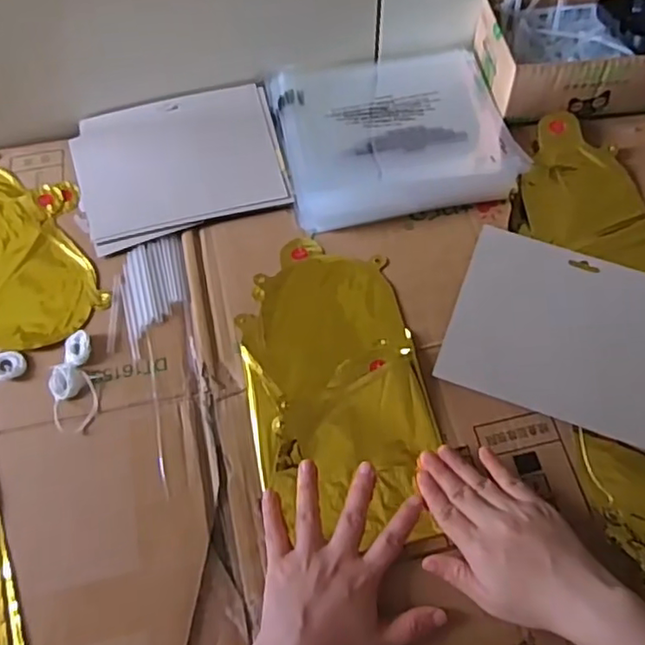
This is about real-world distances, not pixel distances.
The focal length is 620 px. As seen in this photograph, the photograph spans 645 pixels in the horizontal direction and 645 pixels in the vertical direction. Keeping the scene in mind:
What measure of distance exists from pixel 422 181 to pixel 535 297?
6.15 inches

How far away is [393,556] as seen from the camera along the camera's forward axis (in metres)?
0.457

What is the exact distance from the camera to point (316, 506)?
47.9cm

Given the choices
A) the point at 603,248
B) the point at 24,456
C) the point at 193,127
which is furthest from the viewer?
the point at 193,127

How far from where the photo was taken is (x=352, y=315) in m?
0.556

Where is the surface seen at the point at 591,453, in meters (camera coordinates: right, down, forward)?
(0.215, 0.105, 0.493)

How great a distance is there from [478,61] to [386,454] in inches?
18.10

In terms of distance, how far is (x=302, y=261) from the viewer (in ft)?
1.923

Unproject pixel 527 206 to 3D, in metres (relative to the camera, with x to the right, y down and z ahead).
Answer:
(0.199, -0.112, 0.599)

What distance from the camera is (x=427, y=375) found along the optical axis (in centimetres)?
52.1

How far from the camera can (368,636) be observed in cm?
41.7

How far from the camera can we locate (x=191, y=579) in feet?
1.518

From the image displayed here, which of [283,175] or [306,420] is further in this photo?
[283,175]

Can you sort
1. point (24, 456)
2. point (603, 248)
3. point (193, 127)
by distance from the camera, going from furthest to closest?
point (193, 127), point (603, 248), point (24, 456)

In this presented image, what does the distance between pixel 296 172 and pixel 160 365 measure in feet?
0.758

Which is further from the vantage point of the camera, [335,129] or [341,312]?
[335,129]

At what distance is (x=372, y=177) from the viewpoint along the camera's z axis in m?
0.610

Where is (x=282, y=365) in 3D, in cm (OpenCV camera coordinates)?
(-3.5, 3.7, 53.3)

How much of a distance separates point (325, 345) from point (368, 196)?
16.4 cm

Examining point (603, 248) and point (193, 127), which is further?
point (193, 127)

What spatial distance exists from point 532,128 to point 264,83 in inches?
11.51

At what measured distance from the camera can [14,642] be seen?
1.460ft

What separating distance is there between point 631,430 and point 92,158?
580 millimetres
